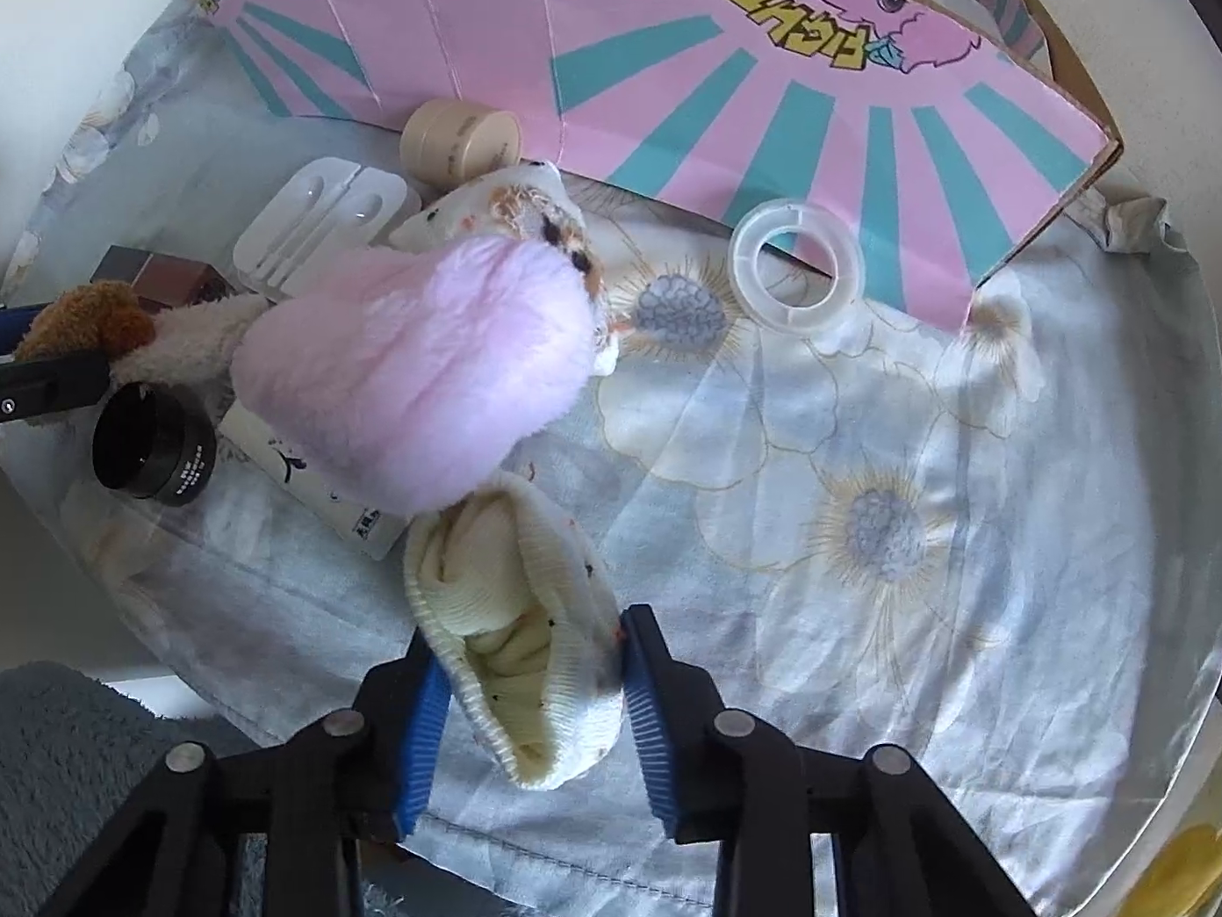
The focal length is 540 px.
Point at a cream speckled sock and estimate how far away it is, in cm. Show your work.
Position in the image: (511, 598)
Endpoints: (447, 672), (610, 587)
Size in pixels = √((610 - 447)² + (672 - 587)²) = 184 px
Real size ≈ 3.8 cm
Distance from the camera = focal length × real size / size in pixels = 540 × 3.8 / 184 = 11.2 cm
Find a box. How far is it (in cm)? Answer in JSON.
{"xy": [691, 59], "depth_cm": 12.9}
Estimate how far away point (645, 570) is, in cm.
15.4
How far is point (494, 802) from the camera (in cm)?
14.3
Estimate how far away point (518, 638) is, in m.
0.108
